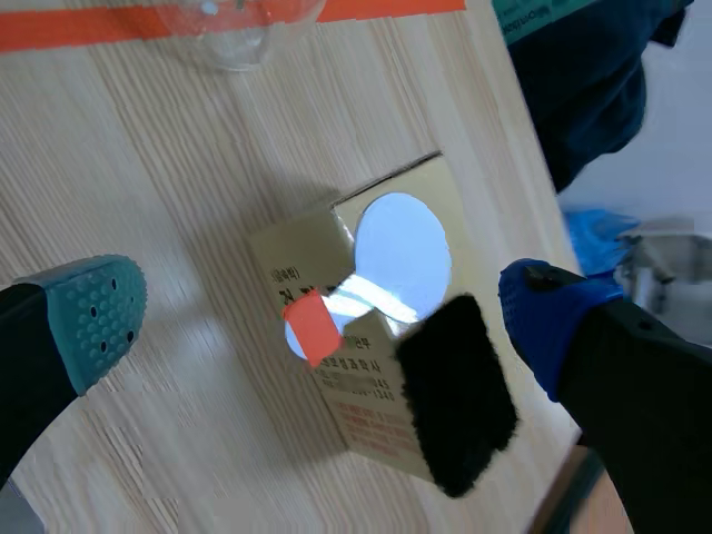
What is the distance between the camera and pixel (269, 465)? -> approx. 11.4 inches
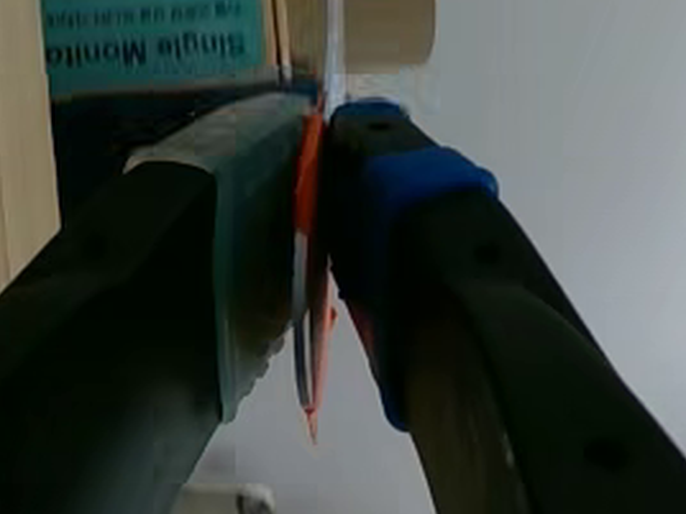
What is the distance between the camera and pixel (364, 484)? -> approx. 89.4 inches
